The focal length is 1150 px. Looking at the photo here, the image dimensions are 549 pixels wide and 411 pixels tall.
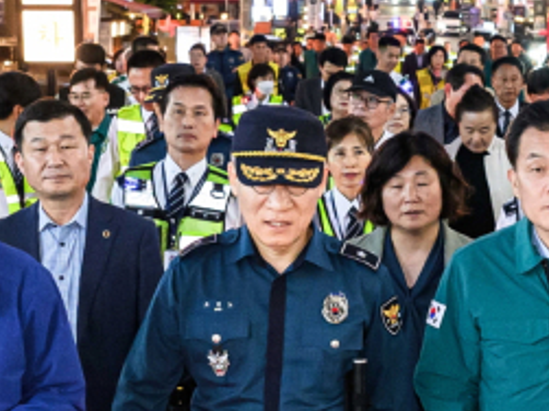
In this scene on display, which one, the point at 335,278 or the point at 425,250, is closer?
the point at 335,278

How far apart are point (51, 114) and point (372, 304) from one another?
1.84m

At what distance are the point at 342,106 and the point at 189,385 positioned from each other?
4704 mm

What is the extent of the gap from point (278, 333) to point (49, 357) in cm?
63

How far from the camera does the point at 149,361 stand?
343 cm

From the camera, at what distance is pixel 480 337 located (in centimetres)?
331

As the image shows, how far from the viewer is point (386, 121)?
7.54 metres

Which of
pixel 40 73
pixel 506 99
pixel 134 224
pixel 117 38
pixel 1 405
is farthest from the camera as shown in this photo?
pixel 117 38

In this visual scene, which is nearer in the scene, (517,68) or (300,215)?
(300,215)

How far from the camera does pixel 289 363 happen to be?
327 centimetres

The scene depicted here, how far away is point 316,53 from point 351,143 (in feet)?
42.7

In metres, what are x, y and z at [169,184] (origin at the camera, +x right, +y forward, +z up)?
(-0.51, 5.72, 0.10)

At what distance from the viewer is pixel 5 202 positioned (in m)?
6.20

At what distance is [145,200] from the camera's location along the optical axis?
5714 millimetres

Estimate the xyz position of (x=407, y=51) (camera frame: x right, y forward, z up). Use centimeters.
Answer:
(239, 2045, 276)

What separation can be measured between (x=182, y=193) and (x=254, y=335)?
97.0 inches

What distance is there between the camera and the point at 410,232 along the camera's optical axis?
182 inches

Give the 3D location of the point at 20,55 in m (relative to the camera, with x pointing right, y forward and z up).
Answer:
(-3.94, 18.48, 2.35)

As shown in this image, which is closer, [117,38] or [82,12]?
[82,12]

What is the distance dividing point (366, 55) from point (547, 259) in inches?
582

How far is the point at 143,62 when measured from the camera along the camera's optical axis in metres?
9.57

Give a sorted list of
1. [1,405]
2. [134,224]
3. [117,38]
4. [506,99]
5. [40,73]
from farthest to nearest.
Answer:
[117,38]
[40,73]
[506,99]
[134,224]
[1,405]

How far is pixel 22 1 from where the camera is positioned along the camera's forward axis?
18.7m
